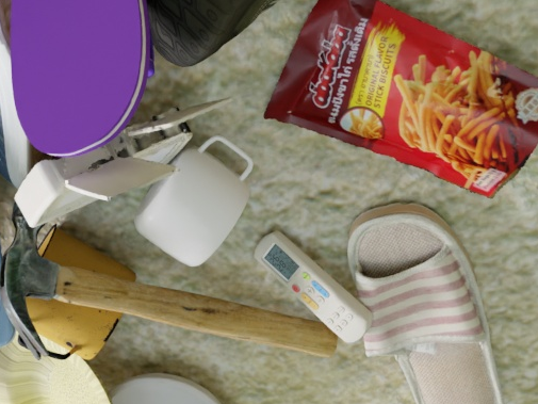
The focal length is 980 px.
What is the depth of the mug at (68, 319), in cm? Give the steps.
Opposite edges: (102, 251), (45, 348)
Physical size ≈ 10.5 cm
Apparent size = sqrt((102 - 45)^2 + (348 - 251)^2) = 113 px
Distance from the camera = focal length * physical size / apparent size = 980 * 10.5 / 113 = 91.1 cm
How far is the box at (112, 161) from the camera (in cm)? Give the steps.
Opposite edges: (17, 187), (226, 101)
Physical size ≈ 18.3 cm
Apparent size = sqrt((226 - 17)^2 + (187 - 101)^2) = 226 px
Distance from the camera = focal length * physical size / apparent size = 980 * 18.3 / 226 = 79.4 cm
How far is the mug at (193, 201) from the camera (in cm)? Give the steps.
Opposite edges: (236, 145), (161, 249)
Physical size ≈ 11.3 cm
Apparent size = sqrt((236 - 161)^2 + (249 - 145)^2) = 128 px
Distance from the camera = focal length * physical size / apparent size = 980 * 11.3 / 128 = 86.5 cm
